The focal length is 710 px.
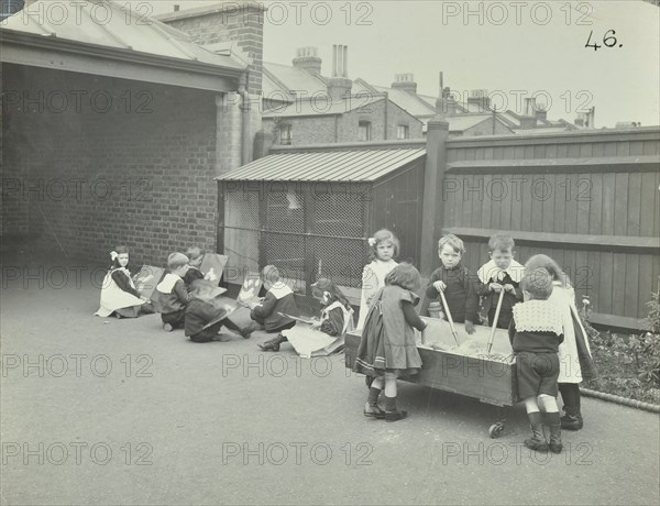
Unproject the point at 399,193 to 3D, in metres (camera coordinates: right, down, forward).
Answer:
(0.87, -0.75, 8.87)

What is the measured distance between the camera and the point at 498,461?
192 inches

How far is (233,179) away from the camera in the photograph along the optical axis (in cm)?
1055

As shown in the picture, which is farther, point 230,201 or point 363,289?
point 230,201

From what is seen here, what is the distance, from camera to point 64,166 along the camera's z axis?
1530cm

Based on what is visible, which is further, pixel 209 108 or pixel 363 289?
pixel 209 108

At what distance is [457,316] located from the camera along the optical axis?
6.49 m

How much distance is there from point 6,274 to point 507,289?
10.6 meters

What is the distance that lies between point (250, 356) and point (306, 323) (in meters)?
0.86

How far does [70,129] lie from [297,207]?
7.73m

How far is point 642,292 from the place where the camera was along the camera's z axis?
7.32 meters

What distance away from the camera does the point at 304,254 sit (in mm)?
9445

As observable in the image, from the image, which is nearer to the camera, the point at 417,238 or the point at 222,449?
the point at 222,449

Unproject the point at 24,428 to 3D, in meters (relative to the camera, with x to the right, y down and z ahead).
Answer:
(-2.40, 1.38, 5.57)

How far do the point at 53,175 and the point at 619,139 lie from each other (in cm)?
1246

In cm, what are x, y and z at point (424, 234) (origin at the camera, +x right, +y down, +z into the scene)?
(122, -23, 916)

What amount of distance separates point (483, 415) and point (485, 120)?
37508 mm

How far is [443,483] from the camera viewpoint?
454 centimetres

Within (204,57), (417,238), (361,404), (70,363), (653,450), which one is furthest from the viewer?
(204,57)

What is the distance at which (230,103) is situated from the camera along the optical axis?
11711 millimetres

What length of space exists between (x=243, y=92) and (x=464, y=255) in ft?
16.4

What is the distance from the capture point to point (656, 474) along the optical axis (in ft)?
15.3

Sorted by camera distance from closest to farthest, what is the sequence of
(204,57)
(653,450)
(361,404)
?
(653,450)
(361,404)
(204,57)
